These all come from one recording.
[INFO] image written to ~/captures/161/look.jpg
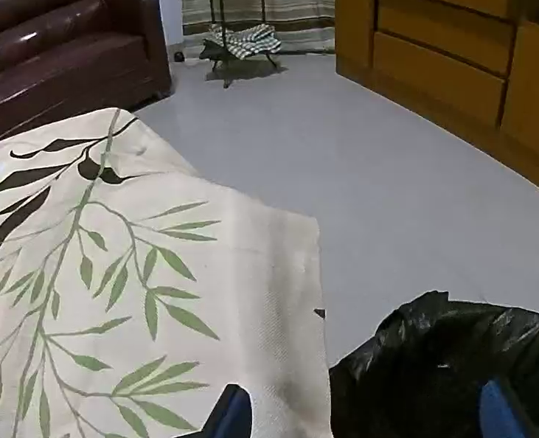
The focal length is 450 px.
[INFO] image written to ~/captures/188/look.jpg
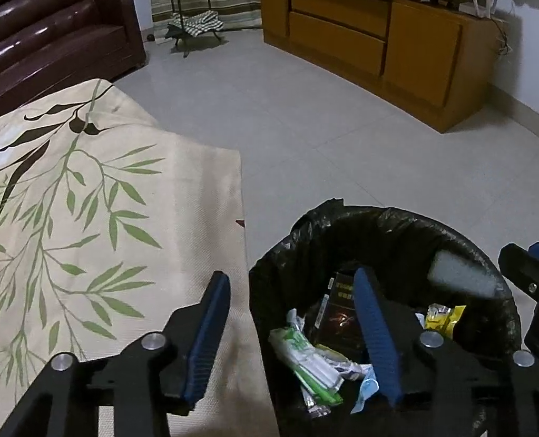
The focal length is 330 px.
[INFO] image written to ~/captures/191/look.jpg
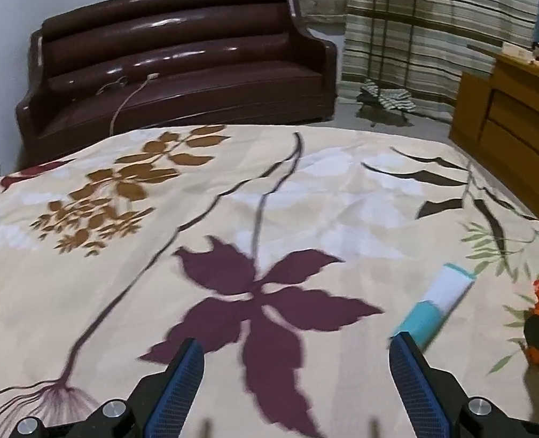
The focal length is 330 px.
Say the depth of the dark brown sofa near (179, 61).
about 188.2 cm

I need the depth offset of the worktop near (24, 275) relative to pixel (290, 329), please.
about 3.7 cm

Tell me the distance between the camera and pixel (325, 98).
about 196.4 cm

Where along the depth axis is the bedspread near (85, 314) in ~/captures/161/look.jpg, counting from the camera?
about 18.6 cm

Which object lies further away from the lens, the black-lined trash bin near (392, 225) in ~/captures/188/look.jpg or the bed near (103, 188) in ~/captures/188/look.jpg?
the black-lined trash bin

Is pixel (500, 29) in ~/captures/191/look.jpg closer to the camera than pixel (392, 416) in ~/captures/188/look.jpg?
no

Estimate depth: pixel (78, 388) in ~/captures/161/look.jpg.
about 15.5 cm

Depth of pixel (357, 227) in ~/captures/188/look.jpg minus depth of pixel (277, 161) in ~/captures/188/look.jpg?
about -80.8 cm

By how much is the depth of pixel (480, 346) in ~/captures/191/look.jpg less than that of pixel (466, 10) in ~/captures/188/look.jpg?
71.9 cm

